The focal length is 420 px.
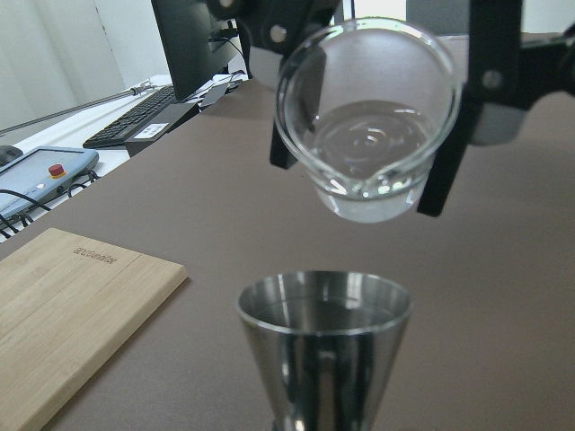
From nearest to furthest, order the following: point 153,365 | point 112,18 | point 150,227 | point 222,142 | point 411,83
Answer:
point 411,83, point 153,365, point 150,227, point 222,142, point 112,18

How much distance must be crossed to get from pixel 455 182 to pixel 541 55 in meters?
0.461

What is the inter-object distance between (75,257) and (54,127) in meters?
0.973

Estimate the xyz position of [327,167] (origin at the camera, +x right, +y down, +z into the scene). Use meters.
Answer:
(0.012, -0.015, 0.122)

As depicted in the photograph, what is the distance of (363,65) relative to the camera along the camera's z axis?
0.122m

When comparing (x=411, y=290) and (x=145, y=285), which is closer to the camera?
(x=411, y=290)

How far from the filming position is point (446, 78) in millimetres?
113

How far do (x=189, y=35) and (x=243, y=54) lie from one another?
183 mm

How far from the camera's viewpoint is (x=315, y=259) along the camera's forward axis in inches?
17.91

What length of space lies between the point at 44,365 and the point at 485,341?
377mm

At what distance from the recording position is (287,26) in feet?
0.395

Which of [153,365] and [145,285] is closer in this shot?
[153,365]

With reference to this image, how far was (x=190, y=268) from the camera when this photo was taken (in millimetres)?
473

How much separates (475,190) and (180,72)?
65.2 cm

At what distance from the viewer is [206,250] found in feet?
1.632

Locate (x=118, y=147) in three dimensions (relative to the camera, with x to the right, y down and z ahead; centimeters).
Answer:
(-43.5, -18.0, 107.0)

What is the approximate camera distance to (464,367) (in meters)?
0.324

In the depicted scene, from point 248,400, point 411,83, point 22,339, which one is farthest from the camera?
point 22,339

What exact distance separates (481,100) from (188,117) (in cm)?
100.6

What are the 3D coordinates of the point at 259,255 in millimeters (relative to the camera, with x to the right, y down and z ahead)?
(-33, 43, 475)

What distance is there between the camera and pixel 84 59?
221.3 cm

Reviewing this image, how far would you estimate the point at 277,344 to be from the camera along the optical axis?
3.86 inches

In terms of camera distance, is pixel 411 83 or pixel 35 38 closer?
pixel 411 83
